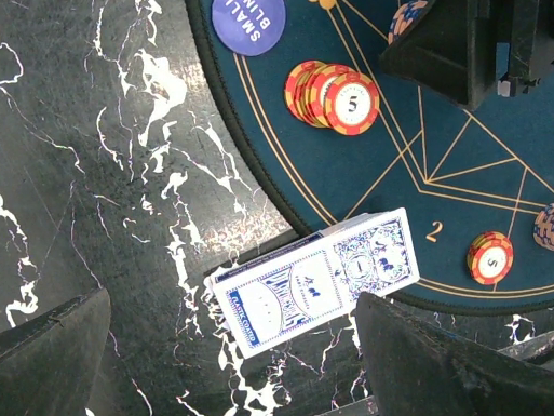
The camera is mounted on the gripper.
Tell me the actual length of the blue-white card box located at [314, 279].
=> Maybe 5.9 in.
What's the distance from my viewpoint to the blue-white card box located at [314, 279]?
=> Estimated at 12.2 in.
